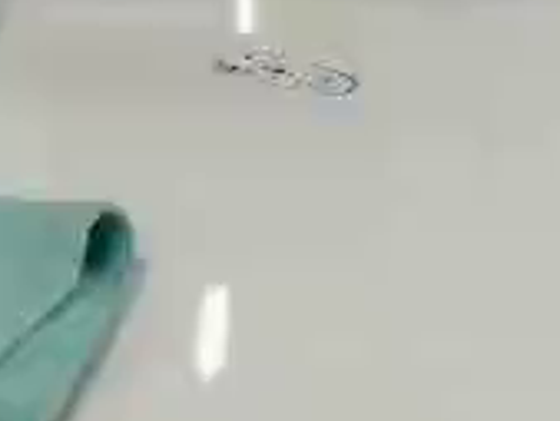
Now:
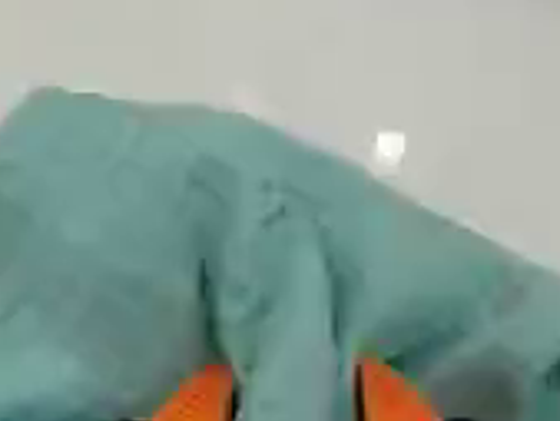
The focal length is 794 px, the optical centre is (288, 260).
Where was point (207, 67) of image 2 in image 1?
out of view
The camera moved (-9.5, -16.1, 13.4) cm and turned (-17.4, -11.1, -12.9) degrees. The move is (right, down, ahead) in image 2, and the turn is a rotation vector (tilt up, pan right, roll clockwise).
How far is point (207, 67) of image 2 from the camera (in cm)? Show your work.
Match in image 1: out of view, so can't triangulate
Estimated depth ≈ 28.5 cm
